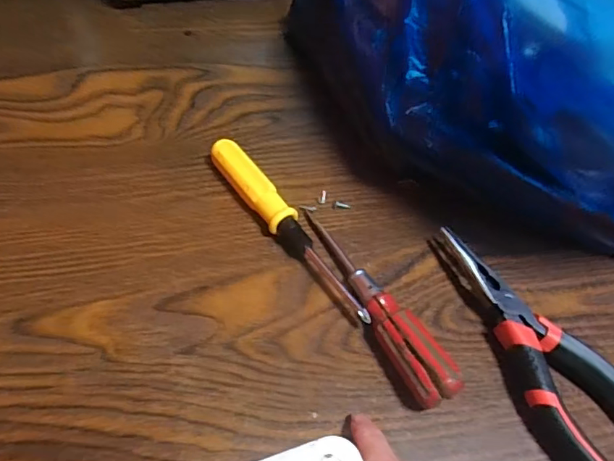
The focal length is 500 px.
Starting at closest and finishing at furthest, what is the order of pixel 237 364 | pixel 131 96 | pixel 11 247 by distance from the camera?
pixel 237 364
pixel 11 247
pixel 131 96

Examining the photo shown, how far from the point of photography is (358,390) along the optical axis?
0.27m

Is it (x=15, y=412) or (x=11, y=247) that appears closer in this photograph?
(x=15, y=412)

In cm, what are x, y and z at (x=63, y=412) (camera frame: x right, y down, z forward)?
(-12.4, 9.2, 25.1)

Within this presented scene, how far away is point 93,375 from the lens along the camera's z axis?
263mm

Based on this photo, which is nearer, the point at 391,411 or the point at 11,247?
the point at 391,411

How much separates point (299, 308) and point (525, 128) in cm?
16.1

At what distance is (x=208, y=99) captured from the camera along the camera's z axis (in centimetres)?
38.8

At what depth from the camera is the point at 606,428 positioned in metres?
0.27

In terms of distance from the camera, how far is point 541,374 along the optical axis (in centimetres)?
26.4

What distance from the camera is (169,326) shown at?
0.28 m

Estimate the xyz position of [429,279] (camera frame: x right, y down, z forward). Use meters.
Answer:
(0.075, 0.030, 0.313)

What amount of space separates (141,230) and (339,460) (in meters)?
0.19

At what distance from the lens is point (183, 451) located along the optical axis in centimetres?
24.3

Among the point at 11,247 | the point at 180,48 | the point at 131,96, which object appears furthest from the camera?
the point at 180,48

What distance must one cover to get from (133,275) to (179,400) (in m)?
0.08

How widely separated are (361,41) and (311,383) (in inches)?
8.84

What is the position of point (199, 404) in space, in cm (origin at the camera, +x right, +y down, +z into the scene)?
(-5.6, 9.0, 25.8)

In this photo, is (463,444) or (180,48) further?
(180,48)

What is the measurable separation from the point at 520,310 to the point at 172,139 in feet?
0.84

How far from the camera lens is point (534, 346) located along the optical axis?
0.895 ft

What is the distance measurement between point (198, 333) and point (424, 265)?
0.14 m

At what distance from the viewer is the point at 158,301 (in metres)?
0.29
